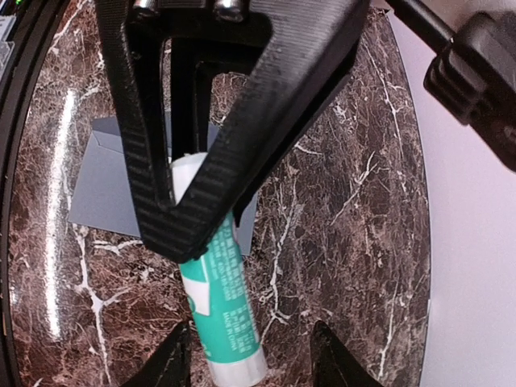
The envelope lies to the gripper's left.
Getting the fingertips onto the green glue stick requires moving 0.010 m left, 0.034 m up and 0.006 m back.
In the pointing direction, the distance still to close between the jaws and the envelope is 0.185 m.
